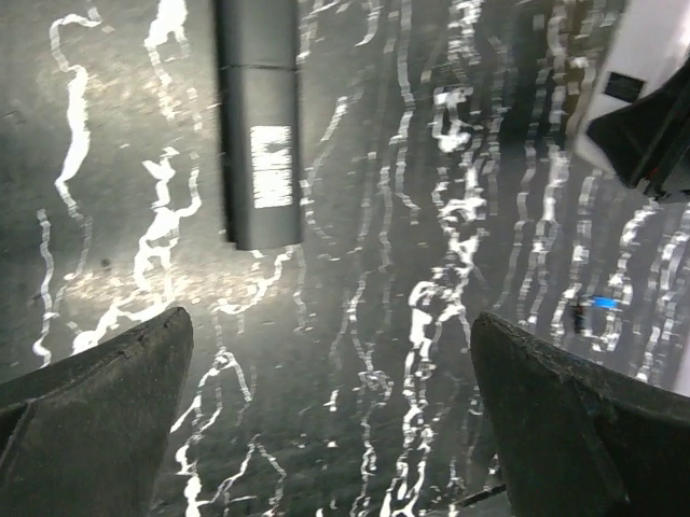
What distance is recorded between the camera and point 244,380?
10.87 inches

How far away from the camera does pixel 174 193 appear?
22.9cm

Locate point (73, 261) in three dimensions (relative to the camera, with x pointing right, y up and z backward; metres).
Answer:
(-0.125, -0.001, -0.212)

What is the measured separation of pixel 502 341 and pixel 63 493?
101 mm

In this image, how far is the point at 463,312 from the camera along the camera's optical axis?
37.1 centimetres

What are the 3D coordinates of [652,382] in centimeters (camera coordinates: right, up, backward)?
(41.2, -16.7, -62.1)

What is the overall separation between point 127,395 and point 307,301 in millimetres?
187

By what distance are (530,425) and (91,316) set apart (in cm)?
20.2

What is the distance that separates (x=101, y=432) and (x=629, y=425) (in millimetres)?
94

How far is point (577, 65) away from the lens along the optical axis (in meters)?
0.377

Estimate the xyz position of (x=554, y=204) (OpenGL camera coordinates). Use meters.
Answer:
(0.181, 0.047, -0.404)

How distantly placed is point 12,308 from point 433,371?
0.926ft

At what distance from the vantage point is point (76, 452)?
8.2 centimetres

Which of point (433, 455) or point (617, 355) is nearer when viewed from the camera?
point (433, 455)

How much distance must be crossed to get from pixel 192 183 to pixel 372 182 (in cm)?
11.2

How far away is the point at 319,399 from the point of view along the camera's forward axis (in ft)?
1.020

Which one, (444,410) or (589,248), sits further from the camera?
(589,248)

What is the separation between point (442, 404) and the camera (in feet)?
1.261

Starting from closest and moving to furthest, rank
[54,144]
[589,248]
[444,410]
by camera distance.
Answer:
[54,144] → [444,410] → [589,248]

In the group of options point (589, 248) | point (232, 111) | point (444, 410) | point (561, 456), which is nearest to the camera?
point (561, 456)

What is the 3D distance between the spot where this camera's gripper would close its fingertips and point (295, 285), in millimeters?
134

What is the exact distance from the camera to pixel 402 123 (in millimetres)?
295

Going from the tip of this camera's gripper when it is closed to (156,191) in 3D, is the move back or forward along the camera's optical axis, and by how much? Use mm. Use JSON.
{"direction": "forward", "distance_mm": 75}

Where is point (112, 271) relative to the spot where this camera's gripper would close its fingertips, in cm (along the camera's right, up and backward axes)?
(-10.7, 1.3, -7.3)

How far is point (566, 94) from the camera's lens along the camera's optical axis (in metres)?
0.379

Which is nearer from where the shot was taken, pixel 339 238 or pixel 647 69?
pixel 339 238

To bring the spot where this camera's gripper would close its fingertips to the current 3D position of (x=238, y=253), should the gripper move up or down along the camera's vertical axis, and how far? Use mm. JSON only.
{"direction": "up", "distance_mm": 22}
